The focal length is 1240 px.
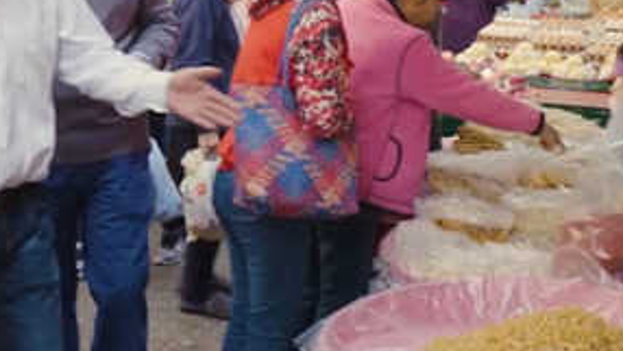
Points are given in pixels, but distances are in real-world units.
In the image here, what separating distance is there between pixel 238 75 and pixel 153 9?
57 centimetres

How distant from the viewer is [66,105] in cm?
369

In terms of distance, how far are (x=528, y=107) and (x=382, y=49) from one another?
2.04ft

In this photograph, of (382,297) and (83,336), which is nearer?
(382,297)

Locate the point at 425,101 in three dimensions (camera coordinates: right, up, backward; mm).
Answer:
(349, 226, -3757)

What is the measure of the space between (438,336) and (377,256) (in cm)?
89

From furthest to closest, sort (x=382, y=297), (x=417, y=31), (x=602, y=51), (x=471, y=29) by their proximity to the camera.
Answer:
(x=471, y=29)
(x=602, y=51)
(x=417, y=31)
(x=382, y=297)

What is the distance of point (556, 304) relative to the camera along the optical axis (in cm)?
315

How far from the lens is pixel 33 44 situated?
3084mm

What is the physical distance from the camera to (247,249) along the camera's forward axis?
12.2ft

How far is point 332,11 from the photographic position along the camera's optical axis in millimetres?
3424

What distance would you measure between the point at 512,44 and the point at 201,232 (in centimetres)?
333

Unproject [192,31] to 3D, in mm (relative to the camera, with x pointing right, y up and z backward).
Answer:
(-526, 640, -5559)

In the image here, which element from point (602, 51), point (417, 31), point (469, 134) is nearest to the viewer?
point (417, 31)

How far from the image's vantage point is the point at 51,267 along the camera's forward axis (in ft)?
10.6

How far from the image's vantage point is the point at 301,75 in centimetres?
341

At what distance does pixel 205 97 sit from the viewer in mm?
3000

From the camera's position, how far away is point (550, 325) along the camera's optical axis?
2.78 metres

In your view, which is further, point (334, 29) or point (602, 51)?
point (602, 51)

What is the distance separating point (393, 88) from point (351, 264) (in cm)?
64

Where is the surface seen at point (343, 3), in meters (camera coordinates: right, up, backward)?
(0.10, 0.54, -3.86)

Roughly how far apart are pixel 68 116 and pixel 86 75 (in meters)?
0.49

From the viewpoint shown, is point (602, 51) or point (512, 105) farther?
point (602, 51)
